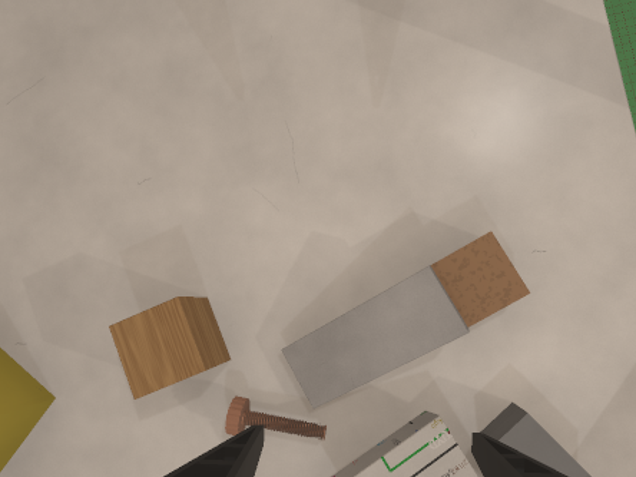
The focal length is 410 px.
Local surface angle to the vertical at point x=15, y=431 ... 0°
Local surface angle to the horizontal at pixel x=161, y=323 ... 0°
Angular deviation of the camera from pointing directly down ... 11°
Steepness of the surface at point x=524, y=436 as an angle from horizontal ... 0°
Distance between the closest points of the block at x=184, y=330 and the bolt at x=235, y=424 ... 0.9 inches
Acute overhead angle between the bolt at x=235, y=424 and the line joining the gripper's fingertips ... 7°
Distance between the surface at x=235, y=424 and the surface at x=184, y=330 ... 2.7 inches
